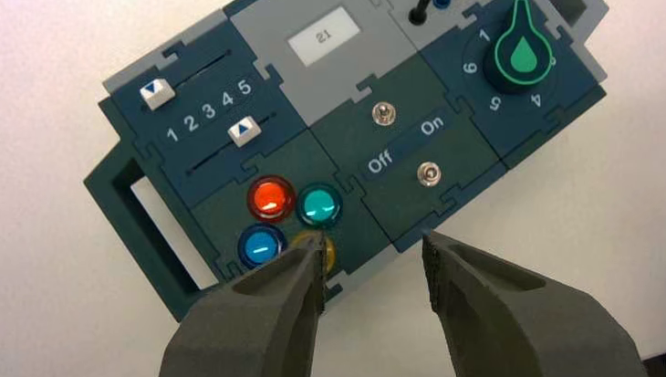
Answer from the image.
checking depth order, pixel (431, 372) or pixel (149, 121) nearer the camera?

pixel (149, 121)

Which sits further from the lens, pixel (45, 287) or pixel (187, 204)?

pixel (45, 287)

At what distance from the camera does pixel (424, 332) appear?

35.6cm

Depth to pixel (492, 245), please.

36.4cm

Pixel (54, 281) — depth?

35.7cm

